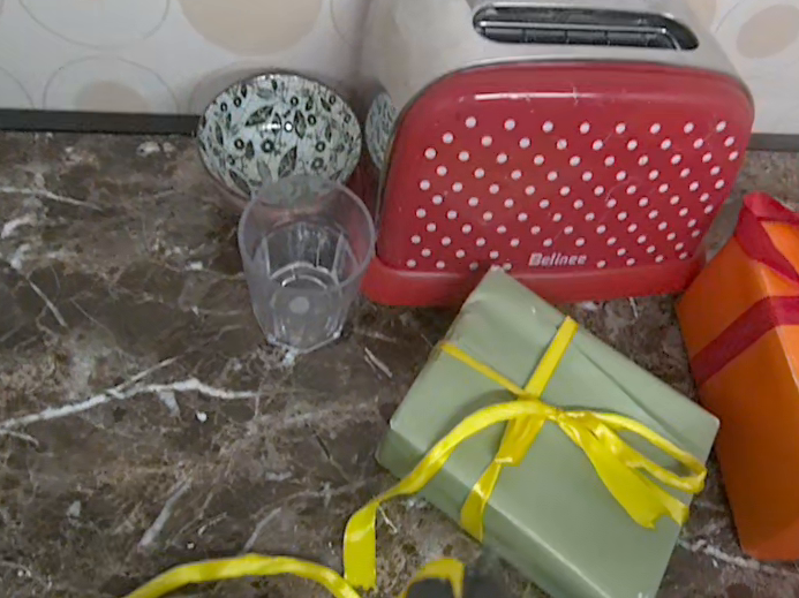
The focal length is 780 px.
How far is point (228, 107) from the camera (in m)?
0.583
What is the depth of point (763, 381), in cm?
49.2
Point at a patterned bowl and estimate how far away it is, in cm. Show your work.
Position in the image: (281, 125)
Opposite edges: (199, 146), (357, 119)
Size in the image = √((357 - 199)² + (146 - 119)²) = 160 px
Actual size ≈ 11.7 cm
Depth = focal length × actual size / size in the image = 780 × 11.7 / 160 = 57.0 cm
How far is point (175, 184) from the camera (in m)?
0.589
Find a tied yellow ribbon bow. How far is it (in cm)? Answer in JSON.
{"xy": [650, 490], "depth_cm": 44.6}
